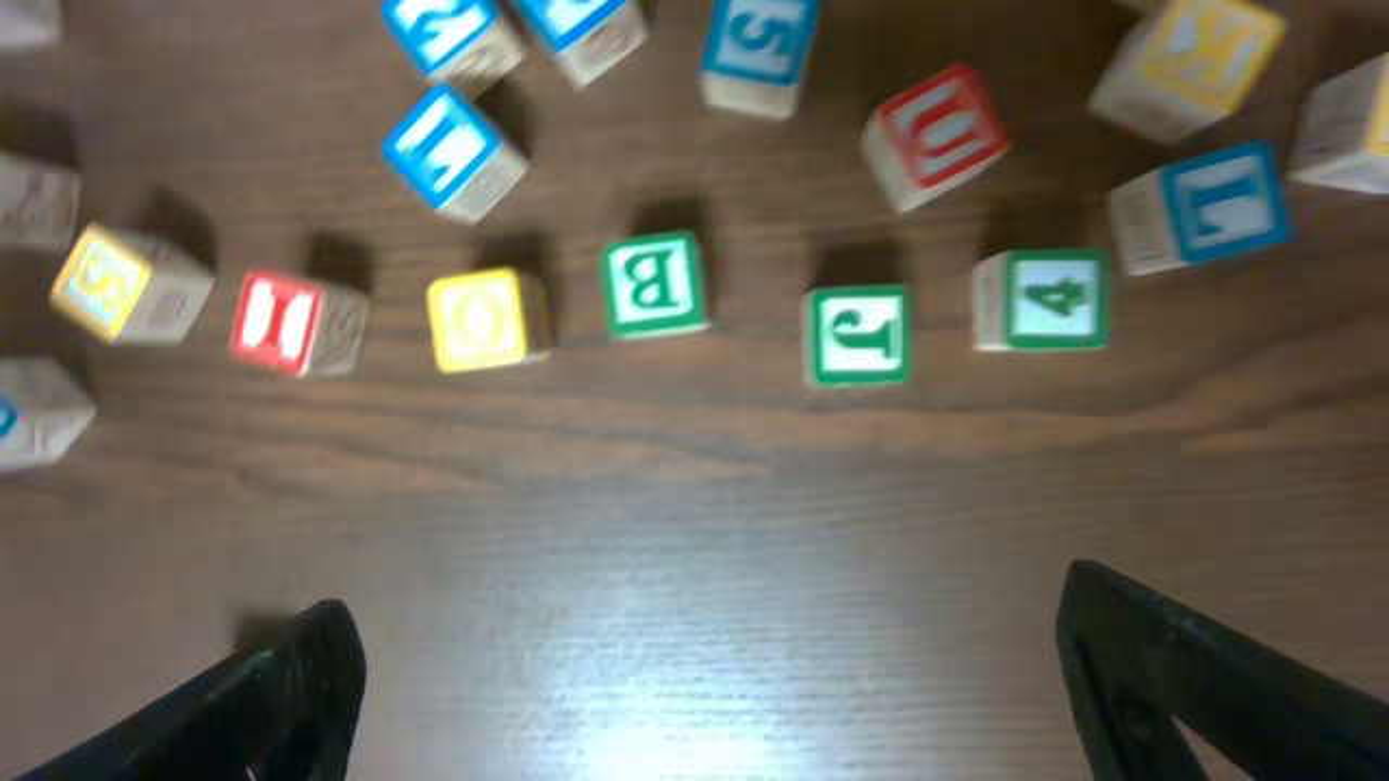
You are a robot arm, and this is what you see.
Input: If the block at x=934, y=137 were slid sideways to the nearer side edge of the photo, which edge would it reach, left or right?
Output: right
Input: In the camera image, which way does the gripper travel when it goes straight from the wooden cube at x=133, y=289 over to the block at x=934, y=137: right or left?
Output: right
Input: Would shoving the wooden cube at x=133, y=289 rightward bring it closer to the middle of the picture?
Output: yes
